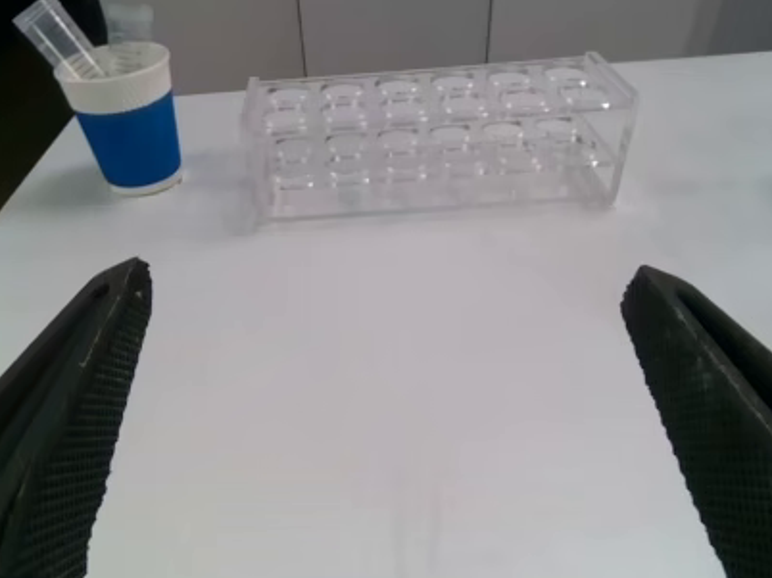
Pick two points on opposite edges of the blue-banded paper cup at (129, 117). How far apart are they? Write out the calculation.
Real span ≈ 8.6 cm
Edge pixels: (116, 77), (155, 192)
Apparent span = √((155 − 116)² + (192 − 77)²) = 121 px
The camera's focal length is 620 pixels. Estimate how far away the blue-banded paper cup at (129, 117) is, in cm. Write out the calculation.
Depth = focal length × real span ÷ apparent span = 620 × 8.6 ÷ 121 = 44.1 cm
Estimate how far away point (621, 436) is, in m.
0.268
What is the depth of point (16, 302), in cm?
37.6
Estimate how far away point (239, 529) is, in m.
0.248
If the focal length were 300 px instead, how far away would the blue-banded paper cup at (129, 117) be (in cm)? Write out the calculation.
Depth = focal length × real span ÷ apparent span = 300 × 8.6 ÷ 121 = 21.3 cm
